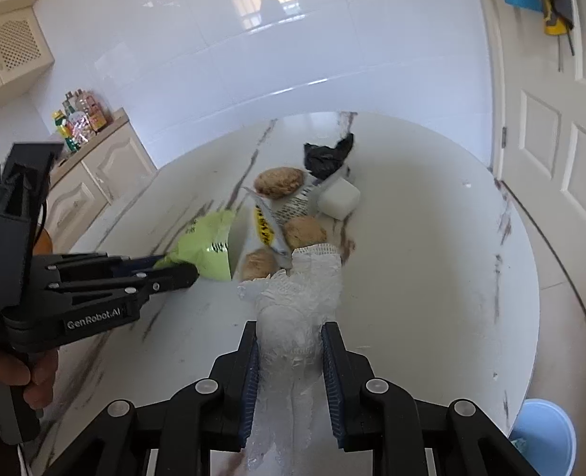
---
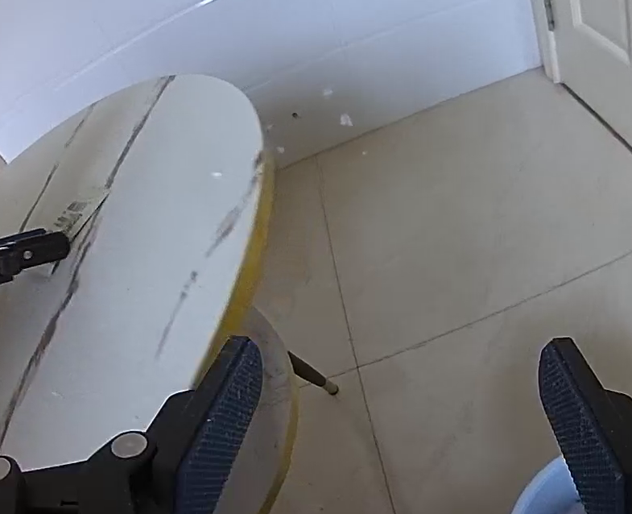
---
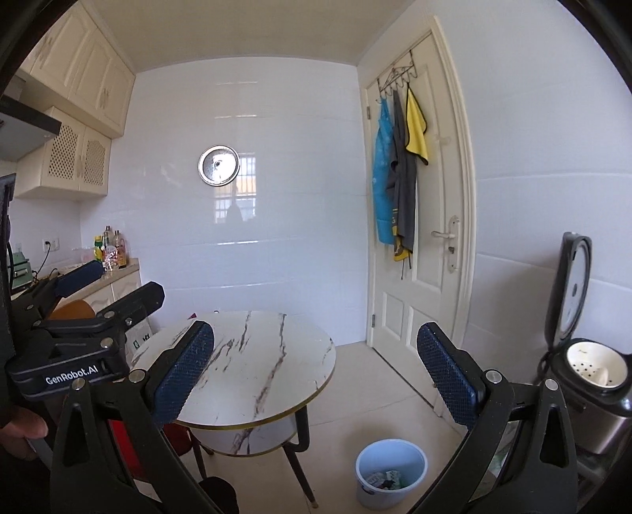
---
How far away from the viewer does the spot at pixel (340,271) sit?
173.7 cm.
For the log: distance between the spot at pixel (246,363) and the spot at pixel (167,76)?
199.6 cm.
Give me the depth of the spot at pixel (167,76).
122.1 cm.
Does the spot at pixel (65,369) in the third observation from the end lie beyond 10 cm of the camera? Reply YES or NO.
YES.
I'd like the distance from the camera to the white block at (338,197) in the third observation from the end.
20.2 cm.
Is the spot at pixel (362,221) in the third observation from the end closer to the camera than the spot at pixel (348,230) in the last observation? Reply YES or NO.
YES.
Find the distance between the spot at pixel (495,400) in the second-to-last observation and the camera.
79.0 cm.
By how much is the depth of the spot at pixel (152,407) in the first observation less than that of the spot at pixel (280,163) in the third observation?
146.8 cm.
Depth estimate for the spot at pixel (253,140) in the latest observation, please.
147.1 cm.
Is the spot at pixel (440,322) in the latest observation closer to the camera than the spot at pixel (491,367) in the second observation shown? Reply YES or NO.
NO.
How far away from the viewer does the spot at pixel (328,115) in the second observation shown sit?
139.0 cm.
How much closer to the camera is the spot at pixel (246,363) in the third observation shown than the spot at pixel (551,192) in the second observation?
50.4 cm.
